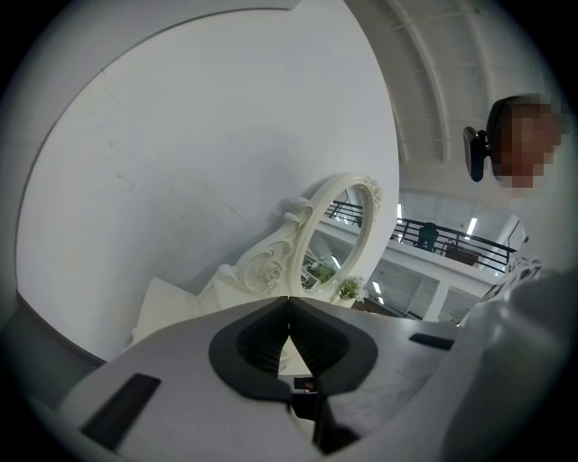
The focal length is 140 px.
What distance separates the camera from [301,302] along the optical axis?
3.75 inches

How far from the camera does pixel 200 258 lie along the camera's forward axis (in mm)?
344

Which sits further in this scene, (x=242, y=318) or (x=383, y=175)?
(x=383, y=175)

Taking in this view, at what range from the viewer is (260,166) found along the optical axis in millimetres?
378

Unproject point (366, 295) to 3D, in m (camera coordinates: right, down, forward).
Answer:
(0.385, 0.315, 0.579)

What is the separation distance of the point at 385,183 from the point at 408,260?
8.292 ft

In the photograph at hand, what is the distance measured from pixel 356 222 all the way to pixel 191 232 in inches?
29.43

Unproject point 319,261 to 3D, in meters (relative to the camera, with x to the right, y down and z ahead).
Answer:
(0.153, 0.144, 0.640)

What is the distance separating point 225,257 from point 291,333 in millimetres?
345

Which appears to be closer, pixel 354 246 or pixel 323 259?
pixel 323 259

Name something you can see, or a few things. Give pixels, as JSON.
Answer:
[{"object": "carved mirror", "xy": [339, 235]}]

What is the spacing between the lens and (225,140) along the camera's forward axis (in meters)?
0.31

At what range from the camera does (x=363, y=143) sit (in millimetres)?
613

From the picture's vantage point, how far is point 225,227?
1.205 feet

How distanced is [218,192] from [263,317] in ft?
1.14

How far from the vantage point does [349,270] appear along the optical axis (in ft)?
2.36

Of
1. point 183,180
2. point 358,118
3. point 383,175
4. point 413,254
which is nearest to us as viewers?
point 183,180

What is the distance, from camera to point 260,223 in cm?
42.4
